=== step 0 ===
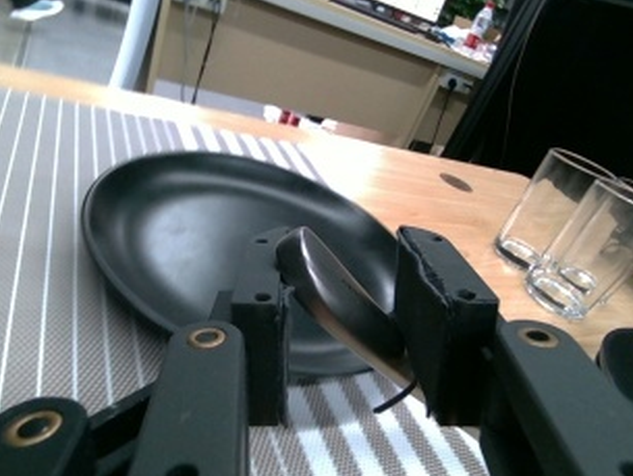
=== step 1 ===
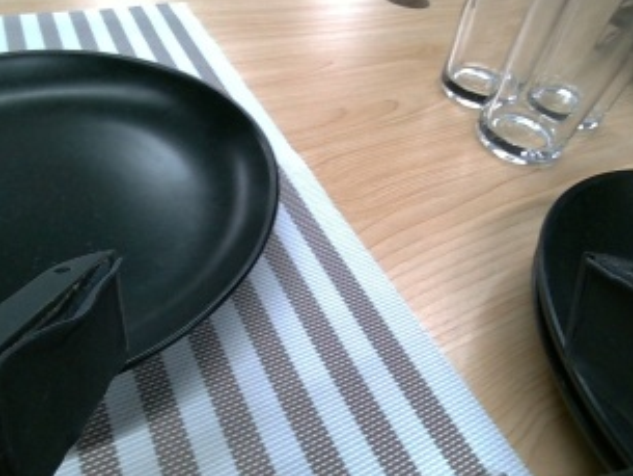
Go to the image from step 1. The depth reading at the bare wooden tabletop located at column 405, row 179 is 0.27 m.
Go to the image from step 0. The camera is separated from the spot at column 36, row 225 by 0.25 m.
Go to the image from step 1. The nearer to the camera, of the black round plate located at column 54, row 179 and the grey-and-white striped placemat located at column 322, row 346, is the grey-and-white striped placemat.
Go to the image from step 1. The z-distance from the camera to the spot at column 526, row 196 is 0.27 m.
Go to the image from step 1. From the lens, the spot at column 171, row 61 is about 0.32 m away.
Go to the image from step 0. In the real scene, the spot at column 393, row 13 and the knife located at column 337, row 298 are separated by 2.32 m, point to point.
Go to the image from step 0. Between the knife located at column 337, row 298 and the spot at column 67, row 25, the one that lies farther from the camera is the spot at column 67, row 25.
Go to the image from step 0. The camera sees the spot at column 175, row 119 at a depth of 0.45 m.
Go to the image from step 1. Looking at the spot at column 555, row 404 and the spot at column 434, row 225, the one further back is the spot at column 434, row 225.
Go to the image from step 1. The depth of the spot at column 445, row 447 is 0.16 m.
